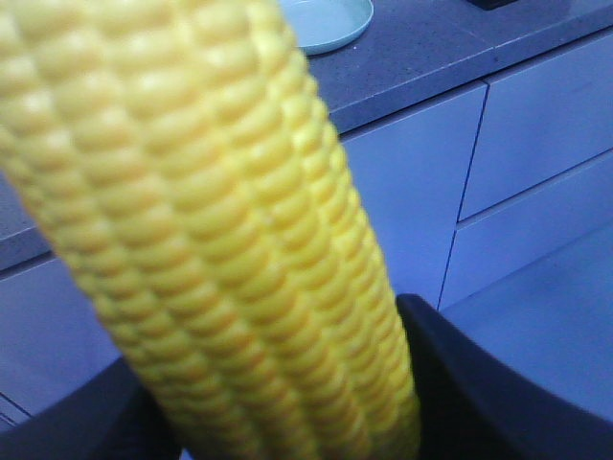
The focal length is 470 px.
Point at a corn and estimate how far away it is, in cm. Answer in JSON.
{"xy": [173, 155], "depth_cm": 6.4}
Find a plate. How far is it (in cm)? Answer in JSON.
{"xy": [327, 24], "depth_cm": 71.5}
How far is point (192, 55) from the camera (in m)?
0.062
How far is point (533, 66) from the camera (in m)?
0.716
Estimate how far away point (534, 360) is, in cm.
127.0
